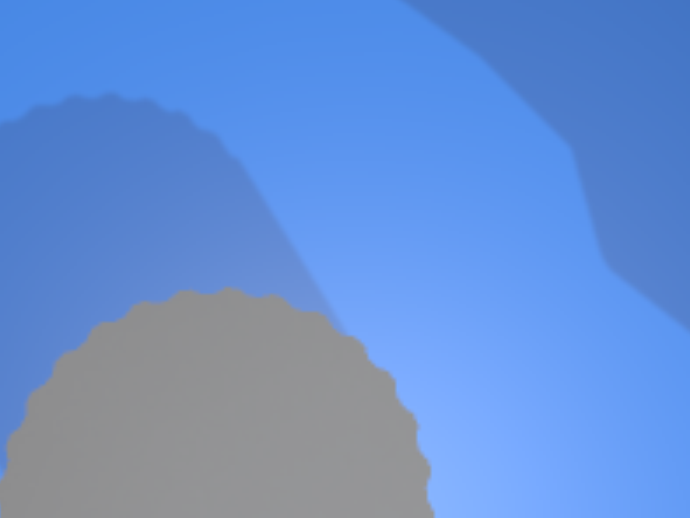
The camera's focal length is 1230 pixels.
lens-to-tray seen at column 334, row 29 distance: 12.8 centimetres
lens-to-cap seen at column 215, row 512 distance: 9.7 centimetres
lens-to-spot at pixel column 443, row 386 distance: 12.0 centimetres
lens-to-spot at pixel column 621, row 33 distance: 12.7 centimetres
